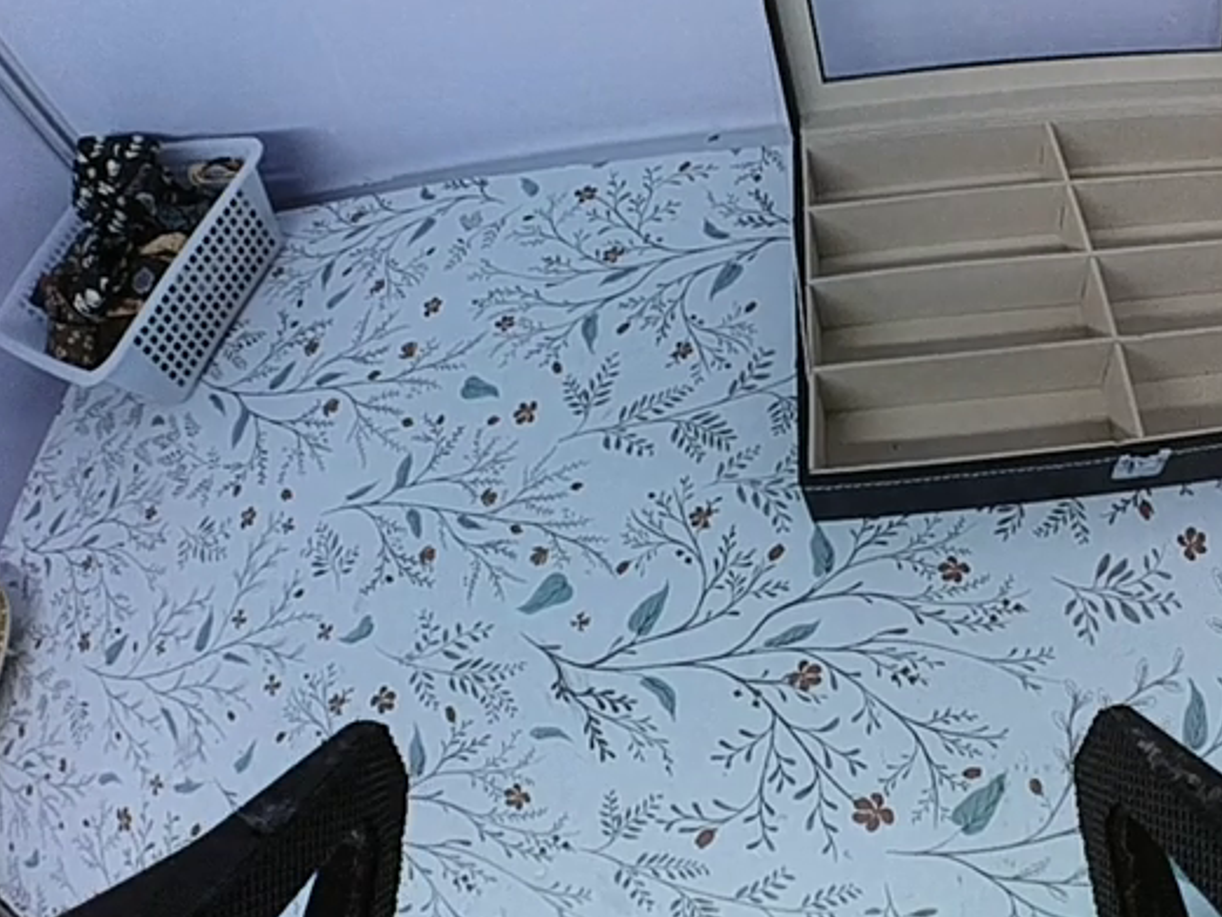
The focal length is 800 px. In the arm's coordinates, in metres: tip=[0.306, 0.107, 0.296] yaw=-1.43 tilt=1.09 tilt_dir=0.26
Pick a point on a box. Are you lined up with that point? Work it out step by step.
Box: at (1080, 273)
Going straight down, the gripper lands at: (883, 829)
Error right in the image ≈ 0.146 m
Error up in the image ≈ 0.271 m
Image right, in the arm's axes = (cos(yaw), sin(yaw)) = (cos(-1.43), sin(-1.43)) = (0.140, -0.990)
Image up, in the arm's axes = (-sin(yaw), cos(yaw)) = (0.990, 0.140)
Move = error right × image right + error up × image up = 0.146 × (0.140, -0.990) + 0.271 × (0.990, 0.140) = (0.289, -0.107) m
Target = tip + move = (0.306, 0.107) + (0.289, -0.107) = (0.595, 0.000) m
Distance to move = √(0.289² + (-0.107)²) = 0.308 m
Lined up (within 0.02 m)? 0.308 ≥ 0.02, so no
